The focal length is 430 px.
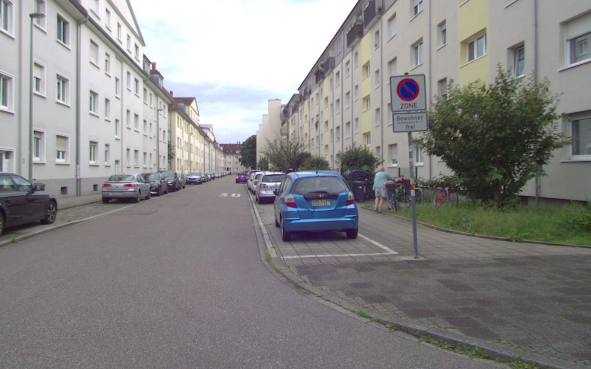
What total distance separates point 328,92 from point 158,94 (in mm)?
19075

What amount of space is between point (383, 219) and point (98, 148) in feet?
66.8

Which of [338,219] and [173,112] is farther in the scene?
[173,112]

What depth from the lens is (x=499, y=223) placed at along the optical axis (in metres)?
10.3

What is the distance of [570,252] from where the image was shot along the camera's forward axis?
820 cm

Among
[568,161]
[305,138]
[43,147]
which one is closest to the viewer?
[568,161]

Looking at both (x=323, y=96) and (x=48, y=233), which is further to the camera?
(x=323, y=96)

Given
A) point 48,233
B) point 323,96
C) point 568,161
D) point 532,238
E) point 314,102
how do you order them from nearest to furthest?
1. point 532,238
2. point 48,233
3. point 568,161
4. point 323,96
5. point 314,102

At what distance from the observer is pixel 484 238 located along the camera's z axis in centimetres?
959

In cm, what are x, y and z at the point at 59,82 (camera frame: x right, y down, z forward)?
(-1252, -528, 2158)

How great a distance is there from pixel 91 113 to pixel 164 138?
1050 inches

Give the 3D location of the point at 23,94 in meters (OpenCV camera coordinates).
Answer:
(-11.72, -3.77, 17.36)

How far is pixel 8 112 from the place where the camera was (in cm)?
1640

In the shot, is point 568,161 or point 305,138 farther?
point 305,138

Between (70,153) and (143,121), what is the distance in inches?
716

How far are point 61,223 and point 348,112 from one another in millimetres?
31071

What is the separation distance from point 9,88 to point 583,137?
2101 centimetres

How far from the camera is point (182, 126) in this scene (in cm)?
6633

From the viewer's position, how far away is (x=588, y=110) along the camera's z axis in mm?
13050

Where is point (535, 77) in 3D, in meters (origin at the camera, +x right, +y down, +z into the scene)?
(8.00, -3.52, 15.19)

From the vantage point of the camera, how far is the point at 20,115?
680 inches

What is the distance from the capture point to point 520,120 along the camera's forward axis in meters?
12.4

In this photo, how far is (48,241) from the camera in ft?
30.8
